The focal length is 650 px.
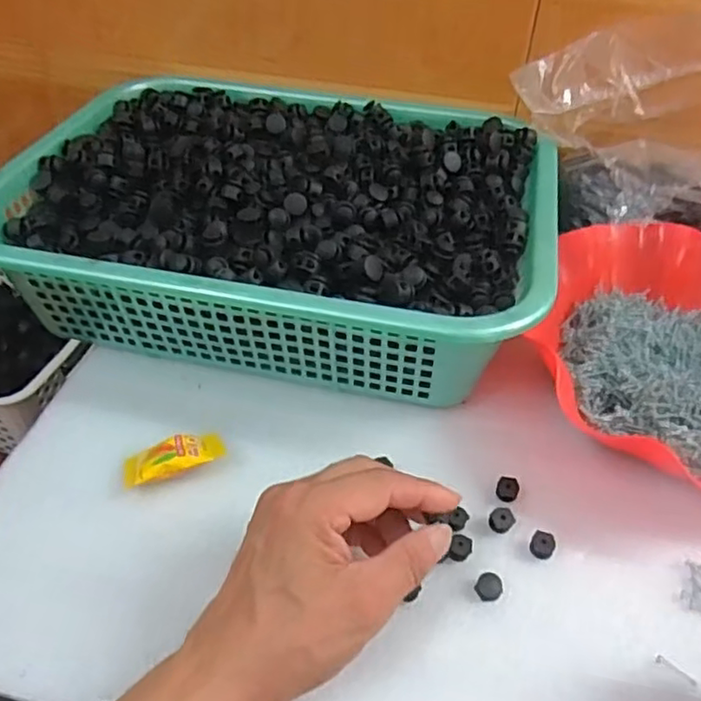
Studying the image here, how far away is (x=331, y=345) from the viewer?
0.403 metres

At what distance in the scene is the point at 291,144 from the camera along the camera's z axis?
0.529 m

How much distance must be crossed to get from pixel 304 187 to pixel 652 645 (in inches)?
14.17

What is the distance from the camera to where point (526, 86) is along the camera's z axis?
51.5cm

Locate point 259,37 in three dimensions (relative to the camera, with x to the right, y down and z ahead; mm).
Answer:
(-79, -274, 569)

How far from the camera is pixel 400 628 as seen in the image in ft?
1.103

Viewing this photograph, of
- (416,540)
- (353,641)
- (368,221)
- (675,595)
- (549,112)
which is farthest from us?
(549,112)

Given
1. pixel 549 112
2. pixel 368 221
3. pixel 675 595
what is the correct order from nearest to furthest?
pixel 675 595 < pixel 368 221 < pixel 549 112

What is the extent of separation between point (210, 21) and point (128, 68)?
106mm

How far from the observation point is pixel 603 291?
1.591 ft

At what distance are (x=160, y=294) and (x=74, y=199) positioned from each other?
0.141 metres

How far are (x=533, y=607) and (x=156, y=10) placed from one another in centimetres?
57.5

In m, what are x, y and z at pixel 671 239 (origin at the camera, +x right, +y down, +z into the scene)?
(0.248, -0.085, 0.501)

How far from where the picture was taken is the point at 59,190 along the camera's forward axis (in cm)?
48.2

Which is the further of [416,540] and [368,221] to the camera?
[368,221]

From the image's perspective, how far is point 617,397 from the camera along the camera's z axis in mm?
422

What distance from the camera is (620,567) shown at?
0.364 meters

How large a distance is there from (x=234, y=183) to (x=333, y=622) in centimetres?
33.7

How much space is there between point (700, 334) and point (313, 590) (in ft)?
1.104

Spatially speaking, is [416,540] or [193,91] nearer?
[416,540]

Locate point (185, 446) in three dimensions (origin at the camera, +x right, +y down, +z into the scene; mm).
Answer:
(-100, 58, 394)

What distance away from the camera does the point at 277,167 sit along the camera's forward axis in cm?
50.6

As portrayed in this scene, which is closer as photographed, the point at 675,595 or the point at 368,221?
the point at 675,595
